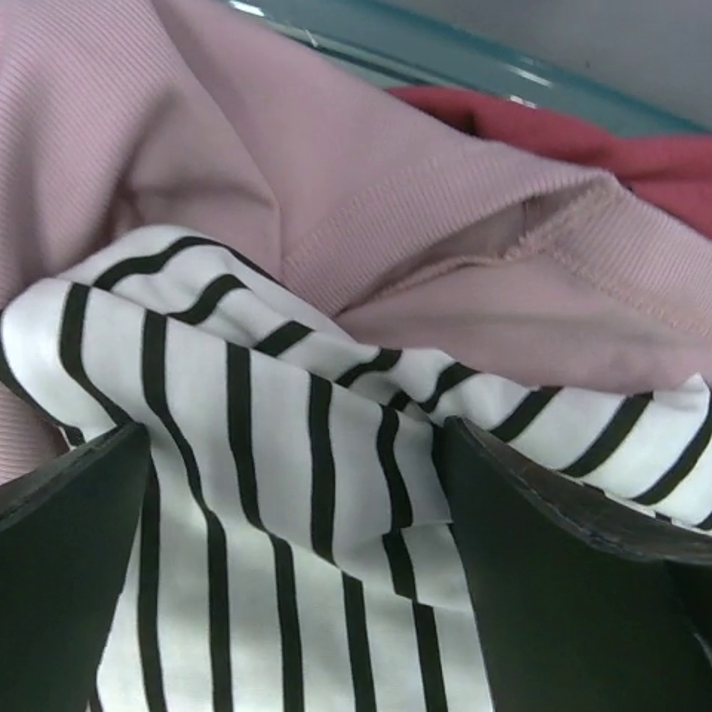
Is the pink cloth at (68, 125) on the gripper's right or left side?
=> left
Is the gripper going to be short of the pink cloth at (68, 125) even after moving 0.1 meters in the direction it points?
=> no
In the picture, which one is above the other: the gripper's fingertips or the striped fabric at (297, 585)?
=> the gripper's fingertips
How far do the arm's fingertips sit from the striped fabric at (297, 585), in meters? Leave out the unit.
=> 0.037
